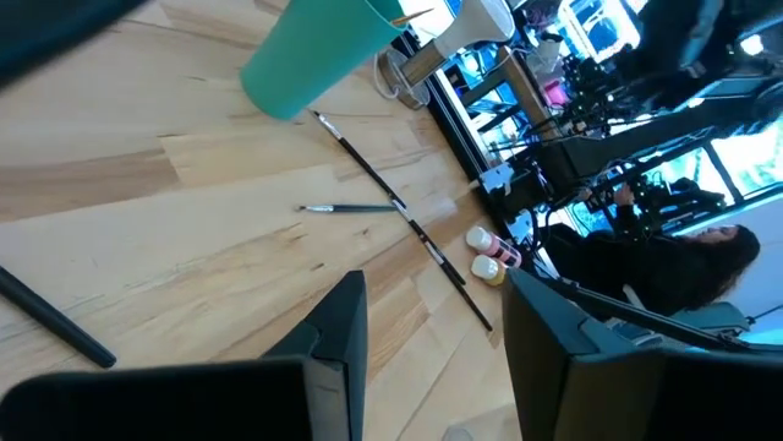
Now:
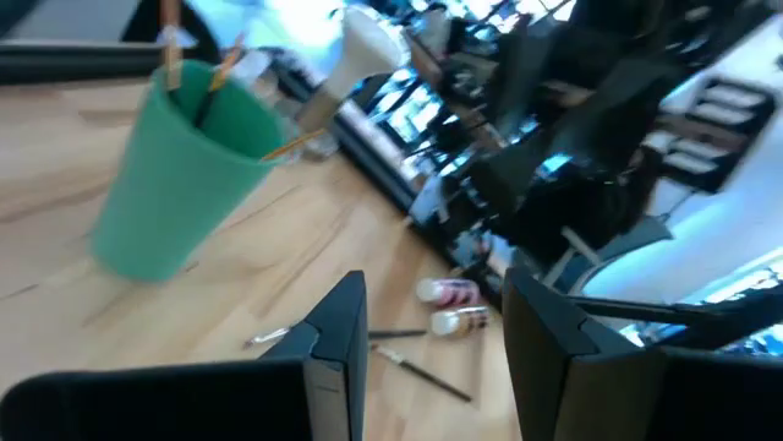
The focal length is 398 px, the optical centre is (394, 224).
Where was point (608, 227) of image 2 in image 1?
[675, 296]
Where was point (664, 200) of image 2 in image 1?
[750, 301]
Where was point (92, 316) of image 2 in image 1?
[232, 115]
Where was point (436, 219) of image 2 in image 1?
[501, 192]
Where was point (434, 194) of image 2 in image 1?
[503, 172]
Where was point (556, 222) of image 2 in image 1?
[618, 276]
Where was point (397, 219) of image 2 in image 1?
[464, 181]
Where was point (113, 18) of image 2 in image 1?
out of view
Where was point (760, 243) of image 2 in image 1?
out of view
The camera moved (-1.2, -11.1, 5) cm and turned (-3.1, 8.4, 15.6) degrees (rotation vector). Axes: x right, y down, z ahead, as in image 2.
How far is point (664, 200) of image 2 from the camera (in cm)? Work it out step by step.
Same point in image 1: (750, 301)
Lens distortion: small
Corrected for the turn = (750, 301) rotated by (3.1, -8.4, -15.6) degrees = (660, 192)
Parallax in y = 192 - 200 = -8 px, too small to triangulate
Depth ~ 402.5 cm
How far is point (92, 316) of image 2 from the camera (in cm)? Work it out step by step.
Same point in image 1: (232, 115)
Lens distortion: small
Corrected for the turn = (232, 115) rotated by (3.1, -8.4, -15.6) degrees = (127, 143)
Parallax in y = 143 - 316 = -173 px
Pixels from centre = 143 - 224 = -81 px
Depth = (focal length * move down - pixels from centre * move ahead) / parallax = (398 * (-11.1) - (-81) * 5) / (-173) = (-4417.8 - (-405)) / (-173) = -4012.8 / (-173) = 23.2 cm
